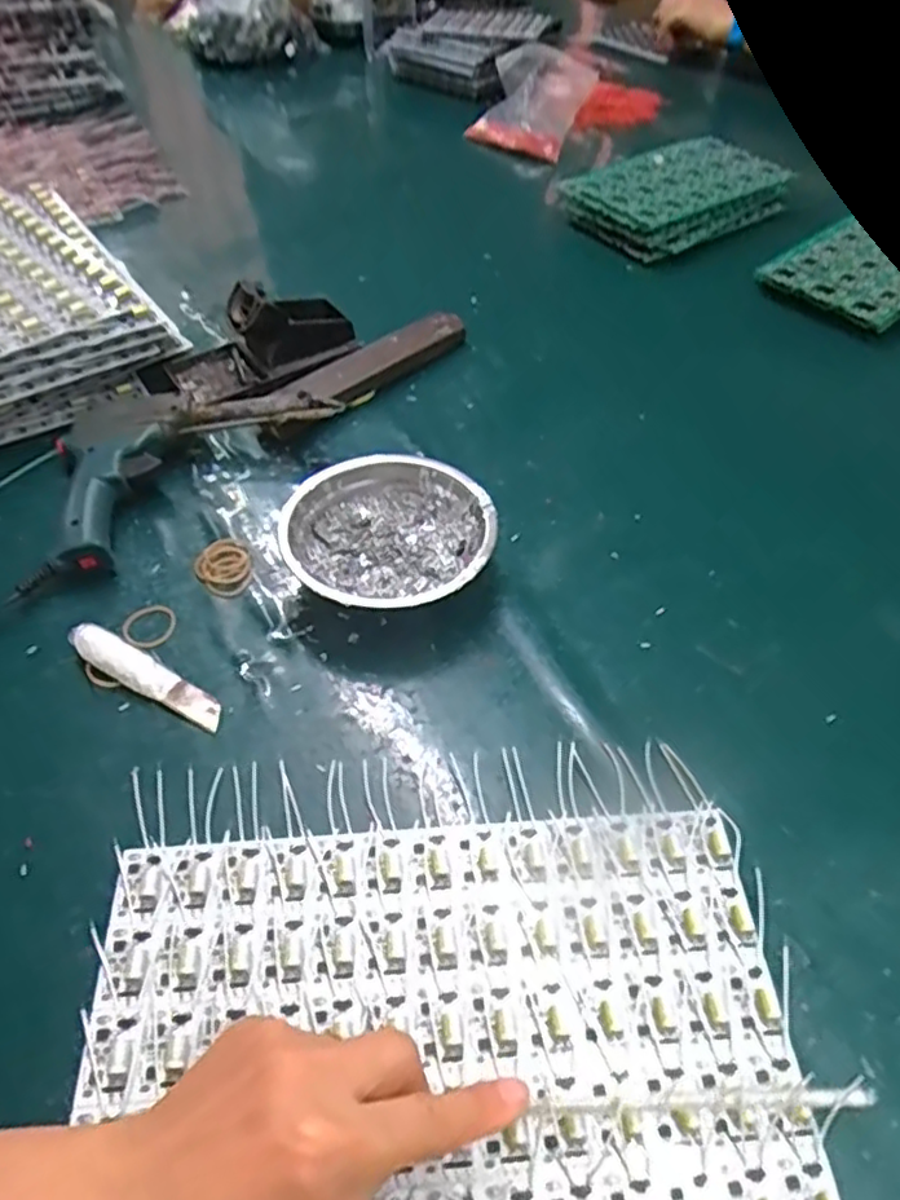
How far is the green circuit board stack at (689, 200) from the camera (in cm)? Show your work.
Opposite edges: (578, 229), (777, 163)
Real span across the view ≈ 21.0 cm
Apparent span = √((777 − 578)² + (229 − 163)²) = 210 px
Focal length ≈ 770 px
Depth = focal length × real span / apparent span = 770 × 21.0 / 210 = 77.0 cm
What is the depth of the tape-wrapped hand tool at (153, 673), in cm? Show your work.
Opposite edges: (72, 629), (219, 722)
Real span across the view ≈ 9.8 cm
Apparent span = √((219 − 72)² + (722 − 629)²) = 174 px
Depth = focal length × real span / apparent span = 770 × 9.8 / 174 = 43.4 cm
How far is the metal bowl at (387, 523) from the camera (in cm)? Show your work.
Opposite edges: (277, 532), (498, 532)
Real span across the view ≈ 13.6 cm
Apparent span = 498 − 277 = 221 px
Depth = focal length × real span / apparent span = 770 × 13.6 / 221 = 47.4 cm
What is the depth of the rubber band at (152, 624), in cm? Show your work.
Opposite edges: (121, 627), (176, 627)
Real span across the view ≈ 3.3 cm
Apparent span = 176 − 121 = 55 px
Depth = focal length × real span / apparent span = 770 × 3.3 / 55 = 46.2 cm
